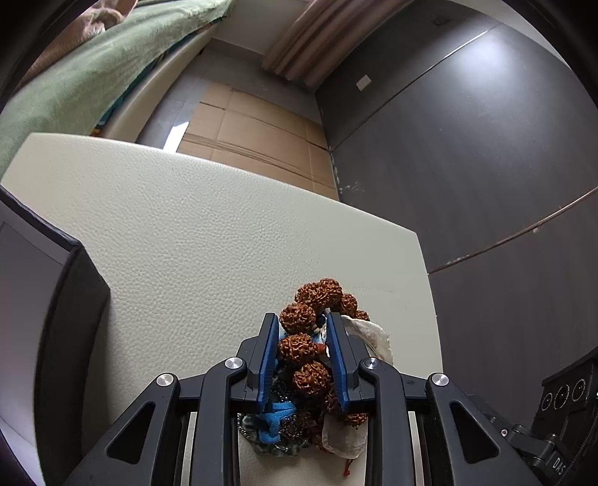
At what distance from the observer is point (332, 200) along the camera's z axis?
0.660 ft

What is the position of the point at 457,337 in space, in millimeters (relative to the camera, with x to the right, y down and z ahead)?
(406, 201, 470)

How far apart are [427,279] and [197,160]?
270 millimetres

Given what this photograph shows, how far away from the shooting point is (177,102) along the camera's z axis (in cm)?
65.4

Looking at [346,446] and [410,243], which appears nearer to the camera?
[346,446]

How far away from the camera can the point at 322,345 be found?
11.1 centimetres

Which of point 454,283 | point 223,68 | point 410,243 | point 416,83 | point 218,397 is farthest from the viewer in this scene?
point 223,68

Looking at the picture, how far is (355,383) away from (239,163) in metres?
0.787

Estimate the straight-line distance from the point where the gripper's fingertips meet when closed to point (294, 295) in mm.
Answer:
20

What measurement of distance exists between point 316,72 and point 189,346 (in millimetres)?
1559

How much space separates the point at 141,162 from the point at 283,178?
0.744m

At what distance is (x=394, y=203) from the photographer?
2.339 ft

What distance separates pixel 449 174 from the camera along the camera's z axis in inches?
21.38

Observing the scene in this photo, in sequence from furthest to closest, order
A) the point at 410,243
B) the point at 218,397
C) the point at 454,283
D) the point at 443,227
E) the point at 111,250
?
1. the point at 443,227
2. the point at 454,283
3. the point at 410,243
4. the point at 111,250
5. the point at 218,397

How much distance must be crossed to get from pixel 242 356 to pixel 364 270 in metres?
0.136

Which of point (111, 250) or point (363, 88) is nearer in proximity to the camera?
point (111, 250)

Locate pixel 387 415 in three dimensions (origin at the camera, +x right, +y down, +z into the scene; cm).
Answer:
(2.5, 4.6, 5.3)

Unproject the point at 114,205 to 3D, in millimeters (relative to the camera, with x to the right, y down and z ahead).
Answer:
(-105, -31, 96)

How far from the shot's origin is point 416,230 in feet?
2.070

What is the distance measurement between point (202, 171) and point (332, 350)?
0.134 metres

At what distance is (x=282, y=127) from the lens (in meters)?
0.939

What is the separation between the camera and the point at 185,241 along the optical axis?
0.117m

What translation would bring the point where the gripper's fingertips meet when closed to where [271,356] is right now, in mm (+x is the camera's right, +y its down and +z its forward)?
(-13, 7, -36)

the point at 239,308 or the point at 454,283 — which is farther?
the point at 454,283

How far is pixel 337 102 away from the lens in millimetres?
1058

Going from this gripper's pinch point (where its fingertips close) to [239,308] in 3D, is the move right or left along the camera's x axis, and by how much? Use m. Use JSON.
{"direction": "left", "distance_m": 0.033}

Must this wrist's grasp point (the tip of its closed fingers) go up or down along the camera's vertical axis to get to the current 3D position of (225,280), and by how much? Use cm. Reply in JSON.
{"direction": "up", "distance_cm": 2.3}
